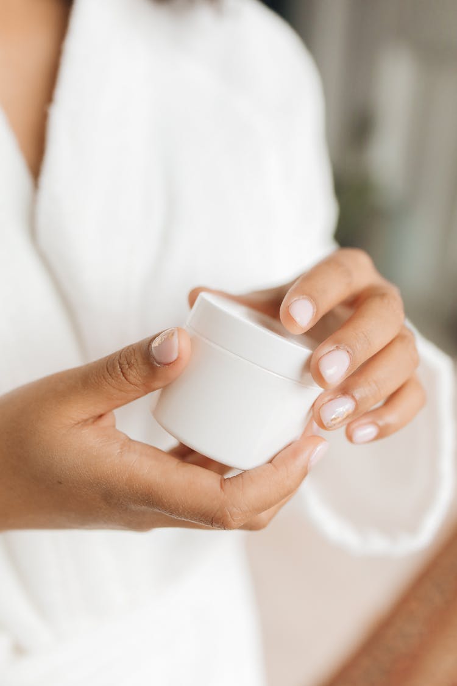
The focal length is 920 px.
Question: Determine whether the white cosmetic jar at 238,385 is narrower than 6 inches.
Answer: Yes

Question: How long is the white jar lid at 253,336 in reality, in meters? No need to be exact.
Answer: 0.06 meters

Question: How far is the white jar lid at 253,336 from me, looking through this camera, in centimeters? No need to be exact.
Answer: 37 centimeters

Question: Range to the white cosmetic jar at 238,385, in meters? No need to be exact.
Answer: 0.37 meters

